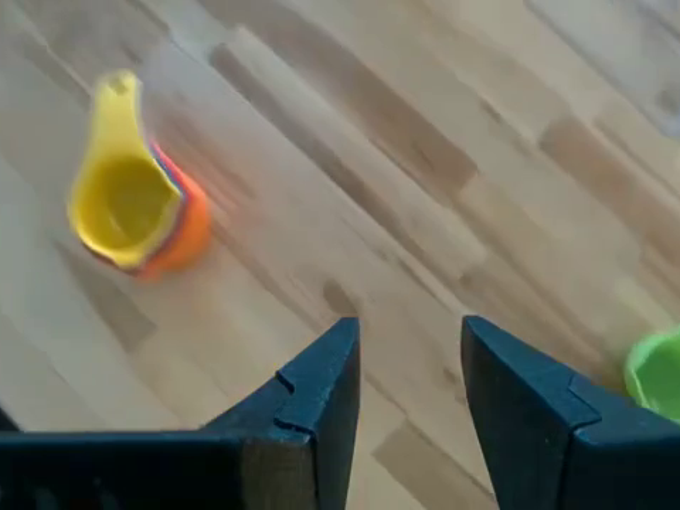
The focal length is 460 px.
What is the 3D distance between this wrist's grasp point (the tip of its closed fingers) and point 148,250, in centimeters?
25.6

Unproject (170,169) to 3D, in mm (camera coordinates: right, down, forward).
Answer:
(-118, -60, 330)

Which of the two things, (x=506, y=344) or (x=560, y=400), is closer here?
(x=560, y=400)

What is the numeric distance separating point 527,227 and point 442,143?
0.310 ft

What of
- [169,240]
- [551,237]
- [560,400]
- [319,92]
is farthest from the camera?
[319,92]

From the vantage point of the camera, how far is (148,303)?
381 millimetres

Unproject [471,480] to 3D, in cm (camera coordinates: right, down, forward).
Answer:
(9.9, 17.1, 33.9)

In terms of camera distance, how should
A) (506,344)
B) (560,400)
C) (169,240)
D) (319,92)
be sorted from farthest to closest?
(319,92)
(169,240)
(506,344)
(560,400)

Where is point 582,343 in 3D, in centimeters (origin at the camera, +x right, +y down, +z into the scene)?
(18.6, 6.8, 33.8)

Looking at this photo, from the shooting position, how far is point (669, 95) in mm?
345

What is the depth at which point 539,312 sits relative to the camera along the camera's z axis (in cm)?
34.4

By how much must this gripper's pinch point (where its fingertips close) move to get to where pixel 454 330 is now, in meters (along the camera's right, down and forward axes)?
(0.070, 0.040, 0.242)

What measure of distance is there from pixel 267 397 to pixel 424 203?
31.0cm

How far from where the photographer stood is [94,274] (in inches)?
15.29

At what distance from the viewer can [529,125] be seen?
357 mm

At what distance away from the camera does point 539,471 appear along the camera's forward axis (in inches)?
2.61

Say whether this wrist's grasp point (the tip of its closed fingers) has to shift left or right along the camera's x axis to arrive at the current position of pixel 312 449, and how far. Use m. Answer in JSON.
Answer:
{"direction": "left", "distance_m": 0.022}

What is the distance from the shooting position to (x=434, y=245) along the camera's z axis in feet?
1.173

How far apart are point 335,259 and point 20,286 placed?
0.262 meters

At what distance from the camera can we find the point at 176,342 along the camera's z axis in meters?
0.375

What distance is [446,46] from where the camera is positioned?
0.371 meters

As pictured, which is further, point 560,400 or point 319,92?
point 319,92

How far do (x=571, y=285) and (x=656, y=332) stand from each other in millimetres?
73

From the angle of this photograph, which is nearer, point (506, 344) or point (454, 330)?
point (506, 344)

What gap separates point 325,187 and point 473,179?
0.119 meters

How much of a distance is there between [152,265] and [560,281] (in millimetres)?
302

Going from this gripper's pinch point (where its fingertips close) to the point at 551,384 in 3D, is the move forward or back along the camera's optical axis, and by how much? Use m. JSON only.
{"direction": "back", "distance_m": 0.039}
